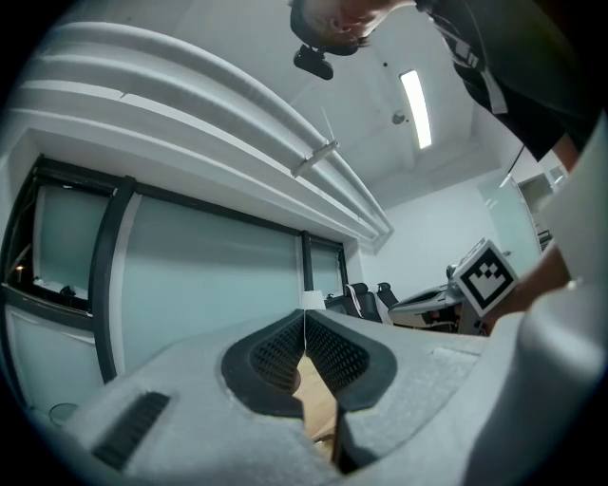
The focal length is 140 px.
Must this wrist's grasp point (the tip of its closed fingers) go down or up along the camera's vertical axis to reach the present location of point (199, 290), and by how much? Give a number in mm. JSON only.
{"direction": "down", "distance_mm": 286}

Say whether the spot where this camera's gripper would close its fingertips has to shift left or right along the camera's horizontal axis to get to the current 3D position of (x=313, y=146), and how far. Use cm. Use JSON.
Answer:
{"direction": "right", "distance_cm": 5.3}

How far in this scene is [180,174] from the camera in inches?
25.10

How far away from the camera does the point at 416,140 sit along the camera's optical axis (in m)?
1.882

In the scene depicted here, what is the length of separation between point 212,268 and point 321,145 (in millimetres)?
1143

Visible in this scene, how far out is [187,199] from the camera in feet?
2.763

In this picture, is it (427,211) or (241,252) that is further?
(427,211)

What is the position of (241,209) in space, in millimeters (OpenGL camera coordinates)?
(-517, 268, -1113)

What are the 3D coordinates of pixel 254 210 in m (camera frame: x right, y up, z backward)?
(-0.422, 0.264, -1.149)

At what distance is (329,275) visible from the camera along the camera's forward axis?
197.9cm

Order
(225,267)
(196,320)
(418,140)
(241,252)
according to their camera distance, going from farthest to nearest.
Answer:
(418,140)
(241,252)
(225,267)
(196,320)

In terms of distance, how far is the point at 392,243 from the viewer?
2.596 metres

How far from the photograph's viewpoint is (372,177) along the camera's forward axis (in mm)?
2924

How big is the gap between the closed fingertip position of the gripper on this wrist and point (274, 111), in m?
0.886

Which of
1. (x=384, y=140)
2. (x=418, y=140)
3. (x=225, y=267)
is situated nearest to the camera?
(x=225, y=267)

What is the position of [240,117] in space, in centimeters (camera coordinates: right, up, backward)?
(-34.6, 67.8, -59.4)

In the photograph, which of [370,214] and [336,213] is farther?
[370,214]

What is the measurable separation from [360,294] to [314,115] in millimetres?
2598

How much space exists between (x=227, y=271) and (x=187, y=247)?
0.340 meters

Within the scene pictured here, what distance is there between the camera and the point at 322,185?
122.4 cm

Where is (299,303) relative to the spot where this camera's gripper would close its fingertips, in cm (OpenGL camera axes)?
(-5.9, -60.8, -135.1)

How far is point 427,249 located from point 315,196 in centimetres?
230.5

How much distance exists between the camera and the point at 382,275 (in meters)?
2.602

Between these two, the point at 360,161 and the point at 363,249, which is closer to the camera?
the point at 363,249

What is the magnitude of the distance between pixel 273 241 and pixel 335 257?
3.898 feet

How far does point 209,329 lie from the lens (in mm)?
793

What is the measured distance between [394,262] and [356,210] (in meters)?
1.572
